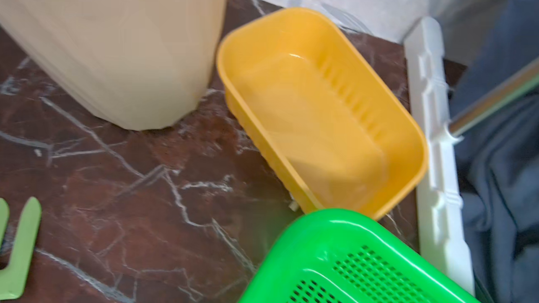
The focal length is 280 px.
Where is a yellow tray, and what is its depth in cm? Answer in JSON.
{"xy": [336, 136], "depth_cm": 37.1}
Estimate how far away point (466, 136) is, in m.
0.37
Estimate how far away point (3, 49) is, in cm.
31.6
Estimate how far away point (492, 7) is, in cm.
42.2
